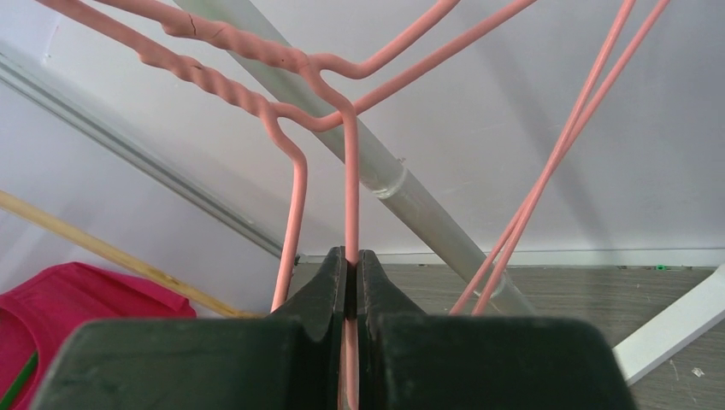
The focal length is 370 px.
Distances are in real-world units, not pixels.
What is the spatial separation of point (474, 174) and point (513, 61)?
158 mm

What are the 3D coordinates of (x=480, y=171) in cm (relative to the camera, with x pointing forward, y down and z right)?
(42.4, -4.4, 14.1)

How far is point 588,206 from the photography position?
40.9 cm

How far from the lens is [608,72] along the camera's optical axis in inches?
10.90

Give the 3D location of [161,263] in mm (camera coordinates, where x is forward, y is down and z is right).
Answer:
(728, 107, -390)

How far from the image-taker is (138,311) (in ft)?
2.128

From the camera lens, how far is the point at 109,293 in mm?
624

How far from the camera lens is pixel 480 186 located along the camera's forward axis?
0.448 meters

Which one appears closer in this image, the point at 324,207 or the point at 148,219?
the point at 324,207

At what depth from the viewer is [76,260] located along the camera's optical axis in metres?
0.626

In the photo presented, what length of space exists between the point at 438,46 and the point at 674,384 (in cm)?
38.6

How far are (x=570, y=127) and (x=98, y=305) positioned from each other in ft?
2.322

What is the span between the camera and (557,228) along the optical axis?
0.463 m

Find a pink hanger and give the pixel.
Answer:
(350, 189)

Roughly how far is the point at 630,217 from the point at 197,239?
0.749 metres

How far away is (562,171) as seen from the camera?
14.93 inches

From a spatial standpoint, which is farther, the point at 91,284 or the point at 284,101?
the point at 91,284

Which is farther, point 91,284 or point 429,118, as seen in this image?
point 91,284
